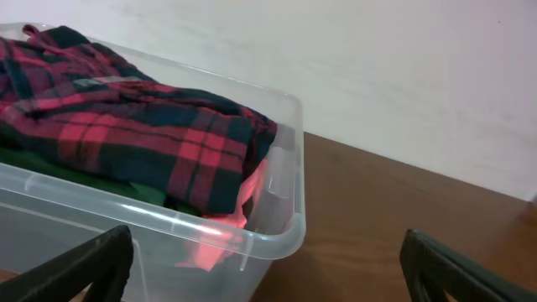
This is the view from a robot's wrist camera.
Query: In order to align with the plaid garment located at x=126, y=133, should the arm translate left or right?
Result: left
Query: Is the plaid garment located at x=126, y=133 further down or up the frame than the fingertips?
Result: In the frame, the plaid garment located at x=126, y=133 appears further up.
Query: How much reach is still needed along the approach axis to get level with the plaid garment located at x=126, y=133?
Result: Still 10.8 cm.
